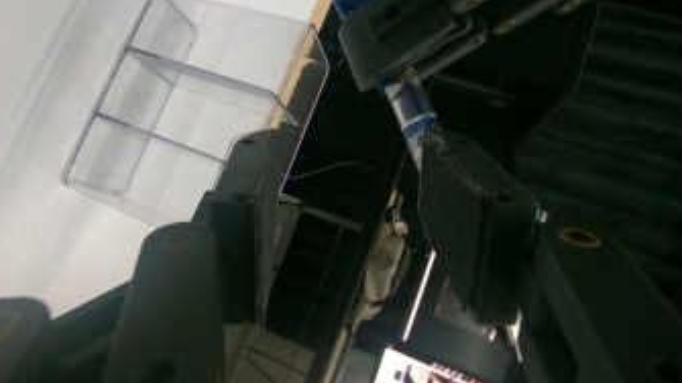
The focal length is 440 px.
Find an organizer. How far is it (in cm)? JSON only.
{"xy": [214, 62], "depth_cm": 23.6}
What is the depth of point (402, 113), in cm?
14.8
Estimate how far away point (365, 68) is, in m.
0.142
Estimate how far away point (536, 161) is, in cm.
240.9
